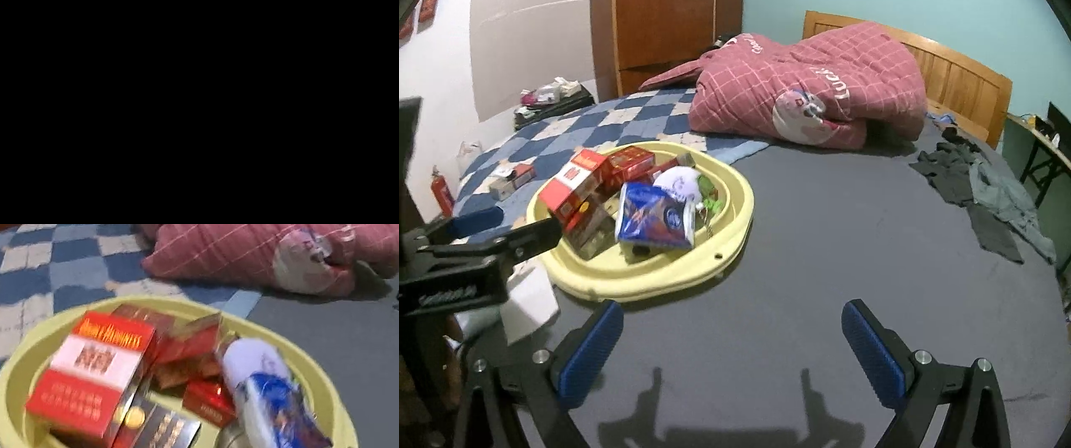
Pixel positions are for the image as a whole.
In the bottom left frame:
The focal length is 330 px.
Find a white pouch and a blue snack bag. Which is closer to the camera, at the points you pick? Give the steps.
White pouch: pixel (253, 359), depth ≈ 26.2 cm
Blue snack bag: pixel (280, 421), depth ≈ 21.8 cm
Compare the depths: 21.8 < 26.2
Answer: blue snack bag
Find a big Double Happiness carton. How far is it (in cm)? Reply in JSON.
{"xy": [92, 376], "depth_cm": 23.2}
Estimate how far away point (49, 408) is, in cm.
21.8
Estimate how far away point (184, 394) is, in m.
0.314
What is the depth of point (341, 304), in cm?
57.7
